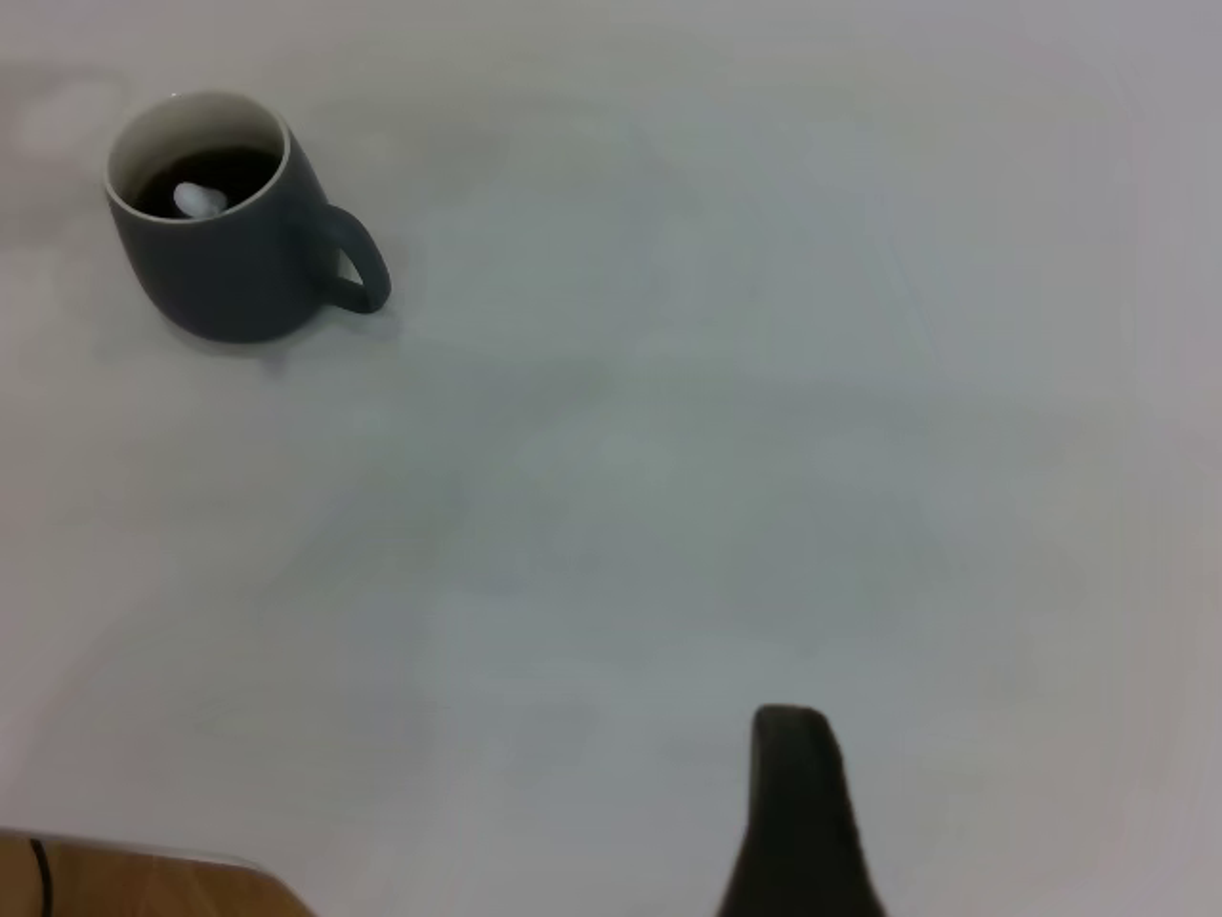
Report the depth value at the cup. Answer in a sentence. In camera coordinates, the cup has a depth of 512 mm.
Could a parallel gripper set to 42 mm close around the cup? no
